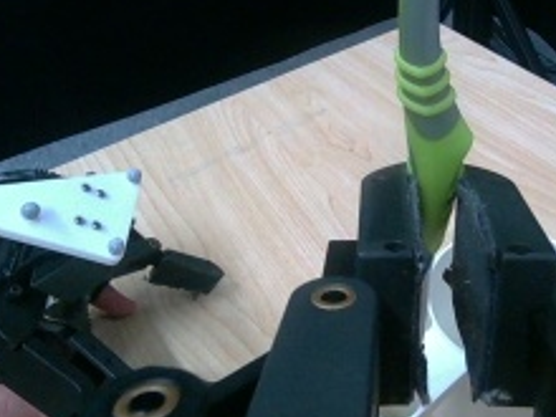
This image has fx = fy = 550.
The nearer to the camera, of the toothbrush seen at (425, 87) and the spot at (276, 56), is the toothbrush seen at (425, 87).
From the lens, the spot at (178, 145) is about 0.499 meters away.
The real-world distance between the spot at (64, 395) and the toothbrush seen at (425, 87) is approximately 0.237 meters.
